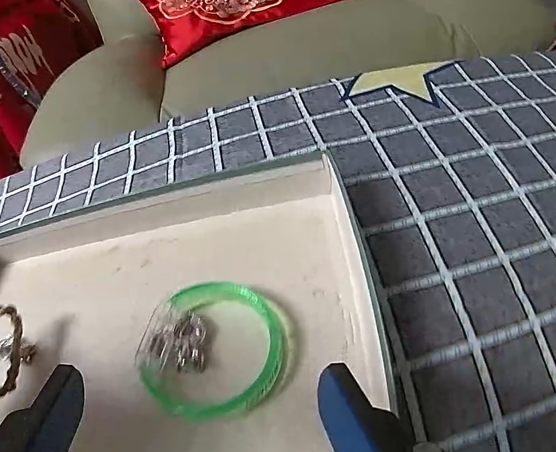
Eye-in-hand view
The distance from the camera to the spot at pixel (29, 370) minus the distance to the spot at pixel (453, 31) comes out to -35.6 cm.
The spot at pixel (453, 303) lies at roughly 20.3 cm from the camera.
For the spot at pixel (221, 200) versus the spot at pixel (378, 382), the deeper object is the spot at pixel (221, 200).
